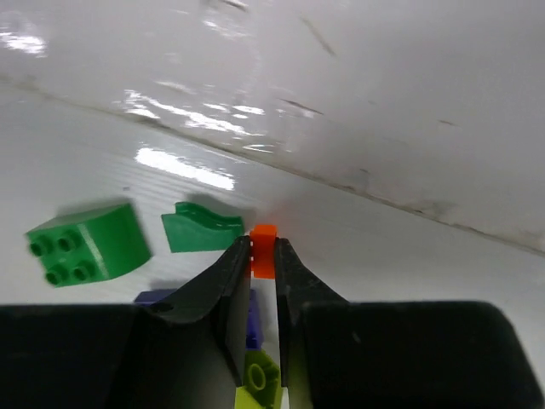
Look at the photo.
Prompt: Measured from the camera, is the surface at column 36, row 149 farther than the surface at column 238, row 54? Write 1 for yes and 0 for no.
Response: 1

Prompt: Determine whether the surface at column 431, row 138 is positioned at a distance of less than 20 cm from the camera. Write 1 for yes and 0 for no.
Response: 1

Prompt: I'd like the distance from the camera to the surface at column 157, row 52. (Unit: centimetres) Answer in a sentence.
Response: The camera is 13.2 cm from the surface at column 157, row 52.

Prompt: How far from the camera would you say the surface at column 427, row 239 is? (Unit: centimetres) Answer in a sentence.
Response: The camera is 14.7 cm from the surface at column 427, row 239.

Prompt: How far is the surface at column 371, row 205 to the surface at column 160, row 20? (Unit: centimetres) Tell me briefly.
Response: approx 11.4 cm

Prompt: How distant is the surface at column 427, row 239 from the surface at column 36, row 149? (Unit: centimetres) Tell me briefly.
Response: Around 18.9 cm, point to point.

